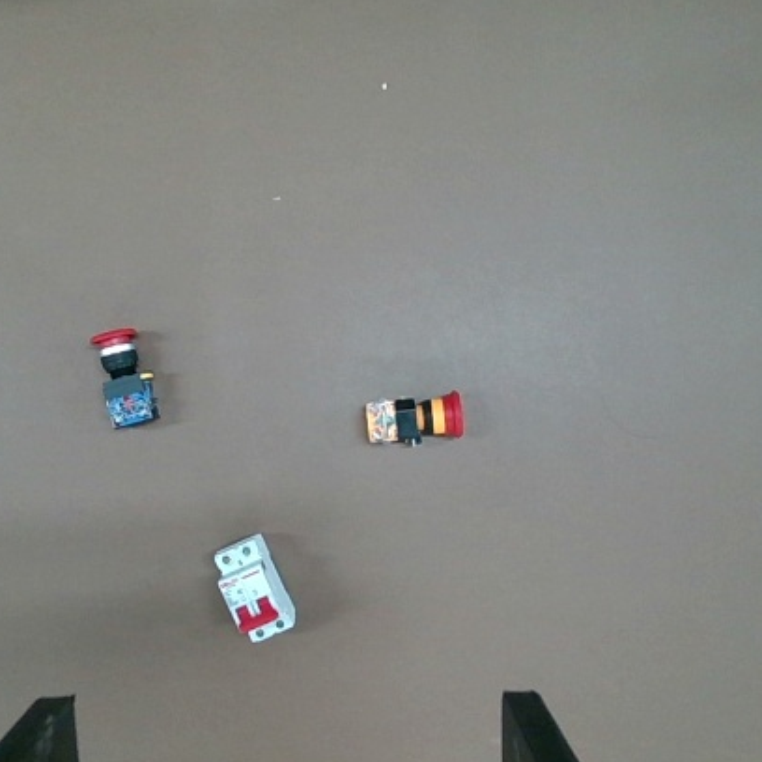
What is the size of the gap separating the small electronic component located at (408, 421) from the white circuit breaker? 12 cm
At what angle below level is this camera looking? 87°
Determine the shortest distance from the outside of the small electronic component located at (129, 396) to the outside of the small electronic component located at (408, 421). 17 cm
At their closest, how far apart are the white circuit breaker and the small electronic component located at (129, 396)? 12 cm
